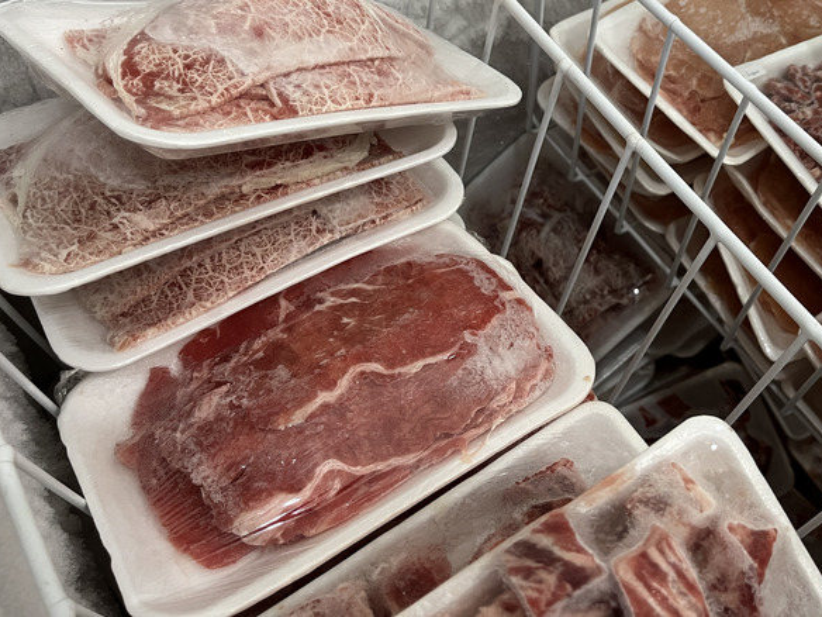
**Question:** Measured from the camera, is the tray of sliced steak at pixel (239, 269) farther than point (565, 269)? Return a boolean.
**Answer:** false

**Question:** distance from camera to point (432, 505)? (in m) Leave out the unit.
**Answer:** 0.383

**Question:** Tell me the distance from the camera to the white foam tray at pixel (92, 333). (in m) Leave out the unit.
**Answer:** 0.403

**Question:** Please estimate how far the white foam tray at pixel (92, 333) lies from the tray of sliced steak at pixel (239, 269). (in m) Leave out the unit.
**Answer:** 0.072

**Question:** What is the distance between the camera and point (337, 221)? (in m) Leave out the unit.
**Answer:** 0.435

**Question:** Determine whether point (480, 416) is located at a distance greater than 0.31 m from the camera. Return a boolean.
**Answer:** true

